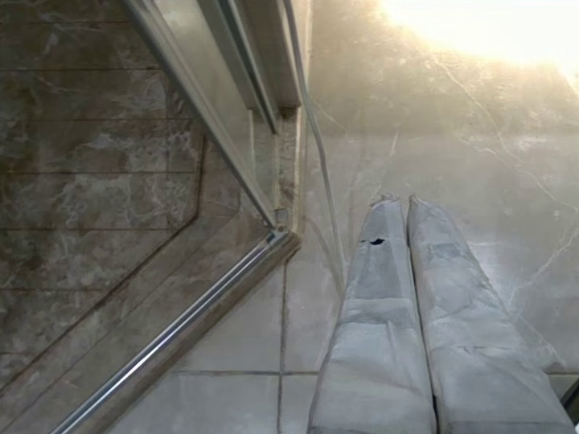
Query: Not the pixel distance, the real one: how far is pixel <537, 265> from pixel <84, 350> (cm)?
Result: 54.0
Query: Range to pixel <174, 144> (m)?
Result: 0.701
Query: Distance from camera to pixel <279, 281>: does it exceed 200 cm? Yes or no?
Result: No
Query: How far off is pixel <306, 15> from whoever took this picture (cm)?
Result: 70.3
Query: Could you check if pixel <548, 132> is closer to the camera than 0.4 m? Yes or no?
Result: No
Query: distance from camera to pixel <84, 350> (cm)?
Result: 62.9
